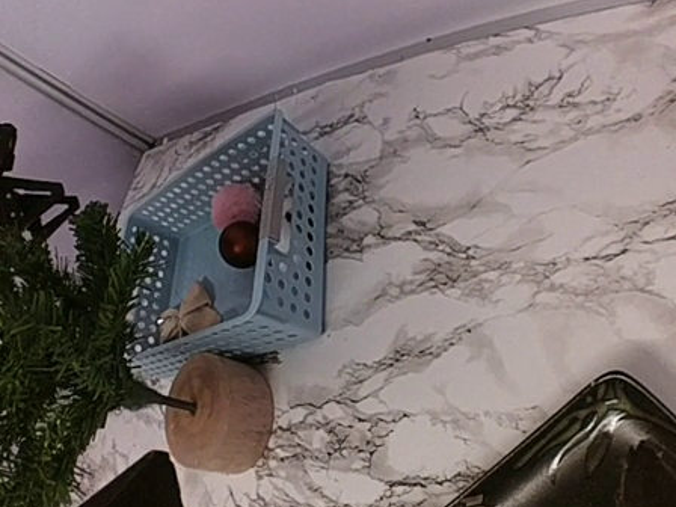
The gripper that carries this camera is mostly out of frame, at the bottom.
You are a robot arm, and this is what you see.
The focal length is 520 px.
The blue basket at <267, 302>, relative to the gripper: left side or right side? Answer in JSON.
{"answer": "left"}
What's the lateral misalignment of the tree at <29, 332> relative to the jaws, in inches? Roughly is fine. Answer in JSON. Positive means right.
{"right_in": -8}
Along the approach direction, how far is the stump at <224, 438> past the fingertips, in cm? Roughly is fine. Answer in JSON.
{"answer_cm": 21}
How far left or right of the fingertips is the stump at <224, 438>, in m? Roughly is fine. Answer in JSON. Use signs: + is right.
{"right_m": -0.14}
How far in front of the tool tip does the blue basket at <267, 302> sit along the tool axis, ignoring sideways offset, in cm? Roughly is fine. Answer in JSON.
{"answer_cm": 26}
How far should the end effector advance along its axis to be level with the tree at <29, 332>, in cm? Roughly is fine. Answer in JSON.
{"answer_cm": 13}
